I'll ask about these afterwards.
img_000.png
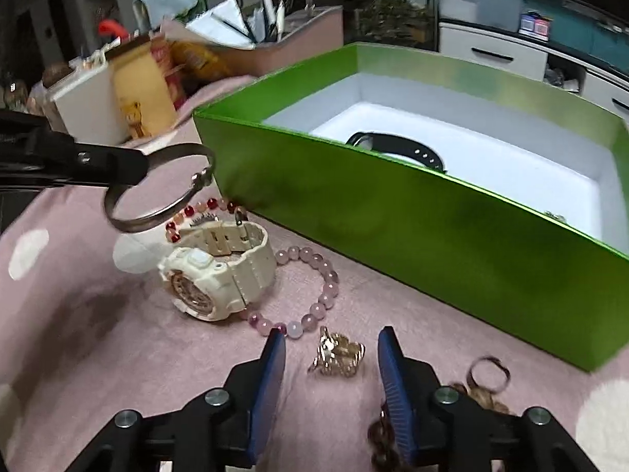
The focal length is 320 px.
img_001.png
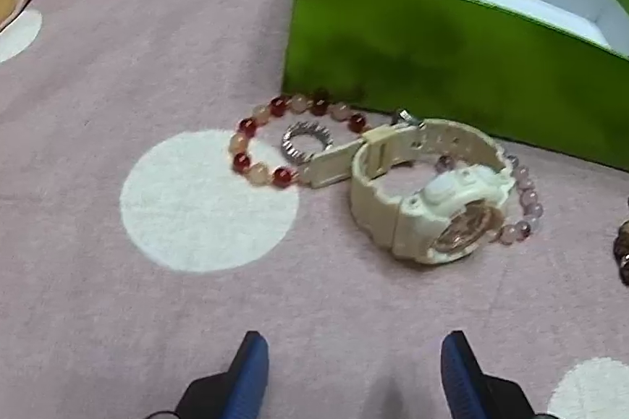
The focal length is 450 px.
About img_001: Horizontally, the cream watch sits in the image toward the right.
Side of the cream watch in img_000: left.
